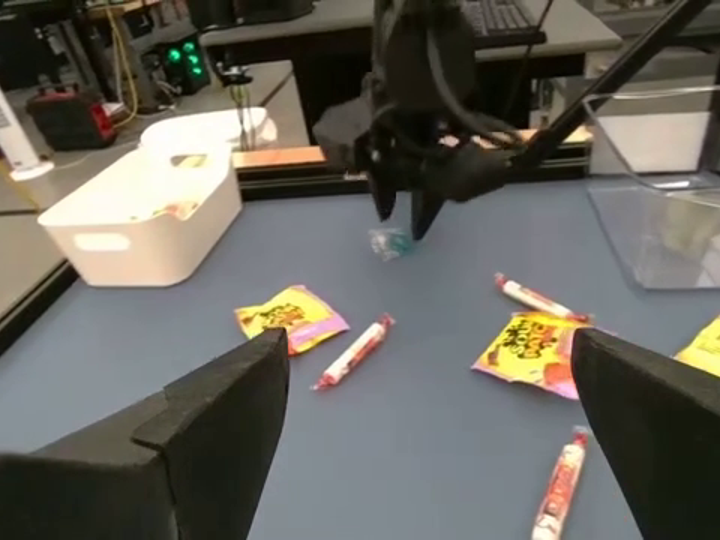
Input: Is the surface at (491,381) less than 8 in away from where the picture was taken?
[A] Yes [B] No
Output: [B]
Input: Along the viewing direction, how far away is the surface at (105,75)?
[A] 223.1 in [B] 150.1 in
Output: [B]
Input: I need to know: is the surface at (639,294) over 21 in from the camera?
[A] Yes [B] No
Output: [B]
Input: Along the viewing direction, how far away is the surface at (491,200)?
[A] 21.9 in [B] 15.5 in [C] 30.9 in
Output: [A]
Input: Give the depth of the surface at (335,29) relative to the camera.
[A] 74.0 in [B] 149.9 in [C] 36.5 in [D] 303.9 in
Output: [C]
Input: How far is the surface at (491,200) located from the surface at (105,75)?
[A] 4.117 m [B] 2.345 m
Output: [A]
